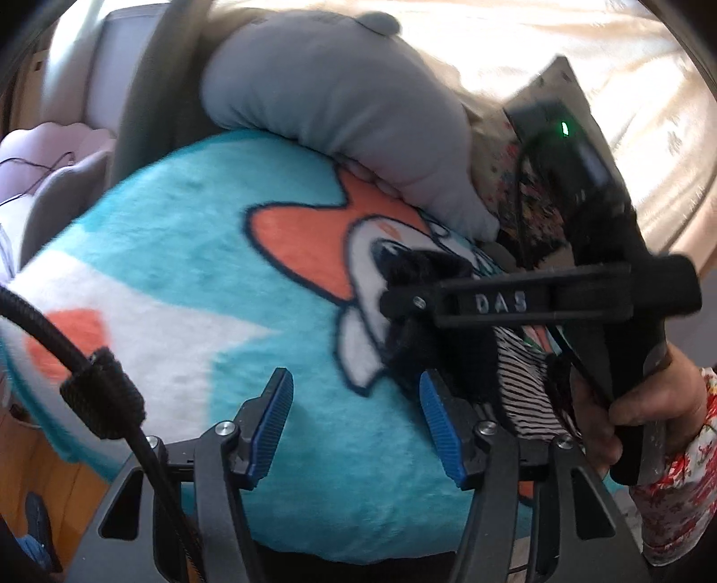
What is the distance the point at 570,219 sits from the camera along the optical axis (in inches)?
3.20

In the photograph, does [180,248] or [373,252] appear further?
[373,252]

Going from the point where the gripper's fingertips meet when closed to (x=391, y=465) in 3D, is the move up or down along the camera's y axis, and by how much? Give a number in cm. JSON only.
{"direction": "down", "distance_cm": 5.3}

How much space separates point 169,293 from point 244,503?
10.7 centimetres

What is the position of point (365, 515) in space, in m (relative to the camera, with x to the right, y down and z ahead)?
(0.004, 0.105, 0.105)

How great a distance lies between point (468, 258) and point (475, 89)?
0.959 feet

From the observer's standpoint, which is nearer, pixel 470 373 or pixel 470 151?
pixel 470 373

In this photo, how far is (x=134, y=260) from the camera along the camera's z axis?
11.5 cm

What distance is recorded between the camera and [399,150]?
0.28 metres

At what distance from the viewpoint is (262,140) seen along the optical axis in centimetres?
27.1

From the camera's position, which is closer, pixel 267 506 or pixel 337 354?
pixel 267 506

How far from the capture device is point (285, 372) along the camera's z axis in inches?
4.37

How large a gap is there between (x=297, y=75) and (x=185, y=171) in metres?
0.16

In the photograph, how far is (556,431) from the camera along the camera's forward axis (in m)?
0.20

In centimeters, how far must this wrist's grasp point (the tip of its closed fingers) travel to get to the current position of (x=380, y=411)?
3.5

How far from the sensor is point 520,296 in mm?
87

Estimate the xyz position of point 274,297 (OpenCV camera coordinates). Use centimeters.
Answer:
(-4.8, -0.2, 15.5)

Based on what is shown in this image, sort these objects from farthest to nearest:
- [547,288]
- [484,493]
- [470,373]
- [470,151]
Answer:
[470,151] > [470,373] > [547,288] > [484,493]

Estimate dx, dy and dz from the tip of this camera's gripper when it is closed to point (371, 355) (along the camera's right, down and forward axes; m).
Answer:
(0.009, -0.001, 0.038)

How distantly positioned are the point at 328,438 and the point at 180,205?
0.17 metres

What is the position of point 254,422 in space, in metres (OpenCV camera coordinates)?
(-0.033, 0.039, 0.079)

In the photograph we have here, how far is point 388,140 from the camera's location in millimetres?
272

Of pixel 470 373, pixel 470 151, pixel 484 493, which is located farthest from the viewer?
pixel 470 151

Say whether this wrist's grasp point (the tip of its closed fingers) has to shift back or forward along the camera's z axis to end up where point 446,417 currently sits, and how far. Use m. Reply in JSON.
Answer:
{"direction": "back", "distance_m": 0.048}

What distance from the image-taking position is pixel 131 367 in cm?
8.9

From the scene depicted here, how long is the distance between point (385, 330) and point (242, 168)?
0.614 ft

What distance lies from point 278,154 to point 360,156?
101 millimetres
